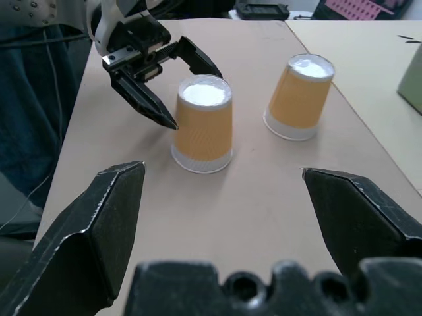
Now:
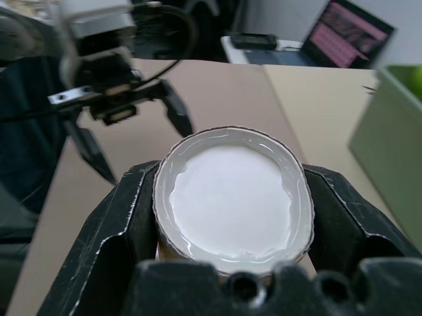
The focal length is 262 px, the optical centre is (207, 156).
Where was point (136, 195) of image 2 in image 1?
on the gripper
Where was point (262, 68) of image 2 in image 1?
[285, 24]
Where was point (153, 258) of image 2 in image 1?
on the gripper
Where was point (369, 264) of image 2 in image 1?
on the gripper
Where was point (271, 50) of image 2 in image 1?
[282, 20]
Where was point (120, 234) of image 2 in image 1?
on the gripper
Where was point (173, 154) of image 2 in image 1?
moved
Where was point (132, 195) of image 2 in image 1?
on the gripper
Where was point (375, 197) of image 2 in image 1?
out of view
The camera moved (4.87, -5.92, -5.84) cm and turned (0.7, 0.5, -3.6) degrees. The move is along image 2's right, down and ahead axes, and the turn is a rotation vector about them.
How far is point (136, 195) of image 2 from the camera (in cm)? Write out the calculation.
Match in image 1: it moves with the camera, so can't triangulate
Depth by eye ~ 7.0 cm
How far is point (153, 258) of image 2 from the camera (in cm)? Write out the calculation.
Match in image 1: it moves with the camera, so can't triangulate
Depth by eye ~ 7.4 cm
